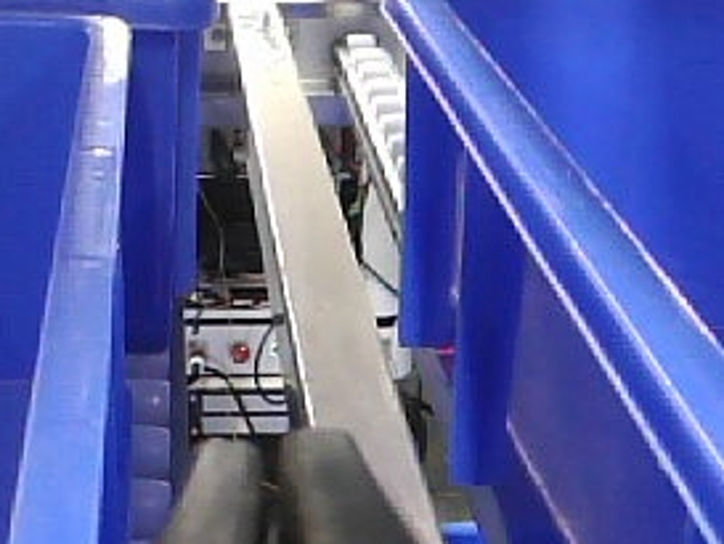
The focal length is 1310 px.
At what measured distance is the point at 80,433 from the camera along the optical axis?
0.826 ft

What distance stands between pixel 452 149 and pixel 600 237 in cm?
19.0

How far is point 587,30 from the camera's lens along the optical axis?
55.5 centimetres

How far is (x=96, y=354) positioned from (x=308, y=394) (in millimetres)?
252

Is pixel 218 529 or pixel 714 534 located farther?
pixel 714 534

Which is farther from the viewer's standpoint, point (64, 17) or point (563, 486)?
point (64, 17)

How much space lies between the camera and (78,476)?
9.45 inches

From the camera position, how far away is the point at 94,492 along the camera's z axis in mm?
236

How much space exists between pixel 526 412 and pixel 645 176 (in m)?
0.203

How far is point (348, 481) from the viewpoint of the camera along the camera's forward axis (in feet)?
0.370

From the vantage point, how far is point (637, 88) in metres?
0.571

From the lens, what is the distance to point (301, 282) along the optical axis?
61.5 cm

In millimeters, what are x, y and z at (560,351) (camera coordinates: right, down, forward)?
(57, 22, 382)

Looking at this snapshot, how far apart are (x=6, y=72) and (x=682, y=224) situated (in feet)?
1.006

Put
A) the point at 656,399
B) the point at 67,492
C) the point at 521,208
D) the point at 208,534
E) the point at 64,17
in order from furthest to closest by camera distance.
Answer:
the point at 64,17
the point at 521,208
the point at 656,399
the point at 67,492
the point at 208,534

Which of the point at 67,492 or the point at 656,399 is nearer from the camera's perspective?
the point at 67,492

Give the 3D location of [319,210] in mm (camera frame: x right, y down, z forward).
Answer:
(-22, -32, 693)

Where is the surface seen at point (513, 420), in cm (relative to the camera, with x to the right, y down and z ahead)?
(4.9, 4.9, 44.0)

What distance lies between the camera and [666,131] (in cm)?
58.2

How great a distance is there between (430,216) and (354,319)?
2.82 inches

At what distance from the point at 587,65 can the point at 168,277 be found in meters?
0.202

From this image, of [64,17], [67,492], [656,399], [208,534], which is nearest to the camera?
[208,534]

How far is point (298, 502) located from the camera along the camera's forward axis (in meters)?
0.108
